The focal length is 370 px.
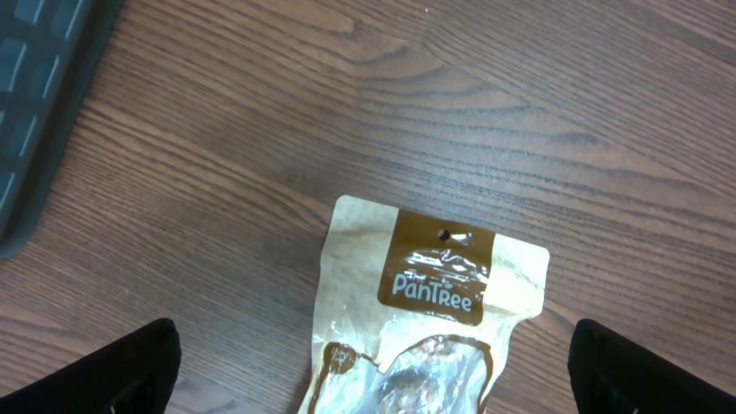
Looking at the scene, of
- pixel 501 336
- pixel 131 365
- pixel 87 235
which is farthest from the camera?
pixel 87 235

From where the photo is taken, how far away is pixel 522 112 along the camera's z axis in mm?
259

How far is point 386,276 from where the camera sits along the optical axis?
0.247 m

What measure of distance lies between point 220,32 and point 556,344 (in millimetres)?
326

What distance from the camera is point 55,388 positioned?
2.46 inches

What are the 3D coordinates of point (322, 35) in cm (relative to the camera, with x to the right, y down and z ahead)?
(-3.2, -11.8, 25.5)

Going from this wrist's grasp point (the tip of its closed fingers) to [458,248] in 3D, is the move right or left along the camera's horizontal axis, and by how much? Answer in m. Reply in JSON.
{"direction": "right", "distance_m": 0.061}

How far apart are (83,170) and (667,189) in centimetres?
41.6

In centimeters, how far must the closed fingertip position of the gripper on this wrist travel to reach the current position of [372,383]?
17.4

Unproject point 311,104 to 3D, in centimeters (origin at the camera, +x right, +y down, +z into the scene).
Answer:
(-4.0, -7.2, 25.9)

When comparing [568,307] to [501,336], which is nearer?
[501,336]

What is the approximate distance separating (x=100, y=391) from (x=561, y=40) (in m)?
0.301

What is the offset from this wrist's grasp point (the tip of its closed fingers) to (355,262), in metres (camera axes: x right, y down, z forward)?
(-0.008, 0.003, 0.159)

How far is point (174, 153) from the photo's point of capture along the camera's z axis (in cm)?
26.1

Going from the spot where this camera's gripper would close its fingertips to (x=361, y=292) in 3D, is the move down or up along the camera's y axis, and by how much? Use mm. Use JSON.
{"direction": "down", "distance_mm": 23}

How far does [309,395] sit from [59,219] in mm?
218

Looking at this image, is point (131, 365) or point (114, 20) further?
point (114, 20)

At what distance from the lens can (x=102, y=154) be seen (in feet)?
0.857

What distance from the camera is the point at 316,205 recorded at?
264mm

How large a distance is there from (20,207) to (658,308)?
18.02 inches

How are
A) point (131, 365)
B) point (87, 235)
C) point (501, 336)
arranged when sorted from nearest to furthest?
point (131, 365), point (501, 336), point (87, 235)

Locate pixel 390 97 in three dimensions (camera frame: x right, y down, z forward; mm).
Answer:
(15, -77, 258)

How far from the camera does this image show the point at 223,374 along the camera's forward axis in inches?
10.81

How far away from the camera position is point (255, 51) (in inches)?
10.06

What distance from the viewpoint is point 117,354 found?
75 millimetres

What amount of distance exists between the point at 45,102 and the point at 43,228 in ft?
0.297
